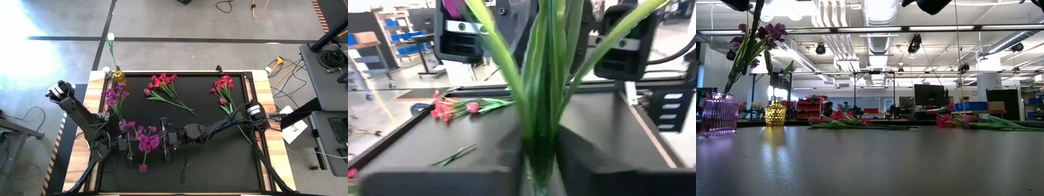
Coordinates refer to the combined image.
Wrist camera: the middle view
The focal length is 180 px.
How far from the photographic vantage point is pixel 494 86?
2.624ft

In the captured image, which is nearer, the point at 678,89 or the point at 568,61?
the point at 568,61

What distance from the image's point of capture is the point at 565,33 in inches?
3.48

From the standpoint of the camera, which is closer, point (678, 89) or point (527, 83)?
point (527, 83)

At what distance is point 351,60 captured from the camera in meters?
3.146

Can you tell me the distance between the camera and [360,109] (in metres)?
2.824

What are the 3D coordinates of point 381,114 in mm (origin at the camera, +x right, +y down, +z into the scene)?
(-2120, 222, 2597)

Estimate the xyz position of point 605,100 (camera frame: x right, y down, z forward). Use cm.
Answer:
(28.8, 0.3, 62.0)

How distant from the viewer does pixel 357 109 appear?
2.832 metres

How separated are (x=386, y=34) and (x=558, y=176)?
15.367 ft

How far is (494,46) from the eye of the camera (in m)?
0.088

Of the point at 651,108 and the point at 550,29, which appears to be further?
the point at 651,108

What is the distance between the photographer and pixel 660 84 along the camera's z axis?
0.648 meters

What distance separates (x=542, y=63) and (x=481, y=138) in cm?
45.0

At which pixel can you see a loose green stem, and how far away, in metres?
(454, 155), 0.441 metres

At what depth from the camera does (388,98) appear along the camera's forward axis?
313.0 cm

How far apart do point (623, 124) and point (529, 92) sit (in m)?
0.485

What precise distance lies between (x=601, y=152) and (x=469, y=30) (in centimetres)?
15.2
